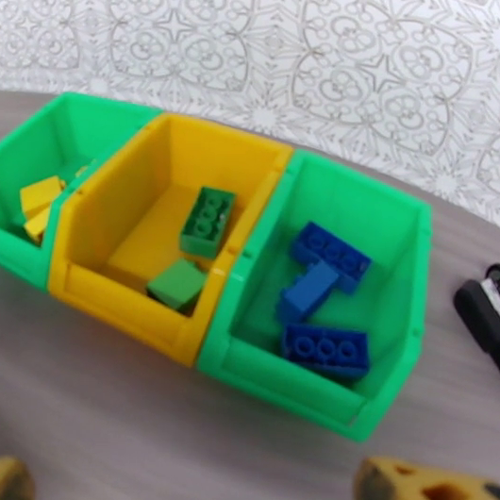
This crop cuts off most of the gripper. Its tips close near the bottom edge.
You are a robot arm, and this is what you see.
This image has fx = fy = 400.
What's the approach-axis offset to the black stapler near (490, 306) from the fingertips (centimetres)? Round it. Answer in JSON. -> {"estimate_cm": 18}
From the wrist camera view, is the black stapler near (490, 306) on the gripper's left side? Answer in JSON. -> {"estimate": false}
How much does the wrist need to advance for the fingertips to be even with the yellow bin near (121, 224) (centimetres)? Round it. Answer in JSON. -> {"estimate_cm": 25}
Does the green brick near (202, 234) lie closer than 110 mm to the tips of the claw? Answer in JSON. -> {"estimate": false}
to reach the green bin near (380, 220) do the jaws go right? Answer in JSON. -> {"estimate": true}
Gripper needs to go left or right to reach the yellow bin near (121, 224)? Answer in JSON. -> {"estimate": "left"}
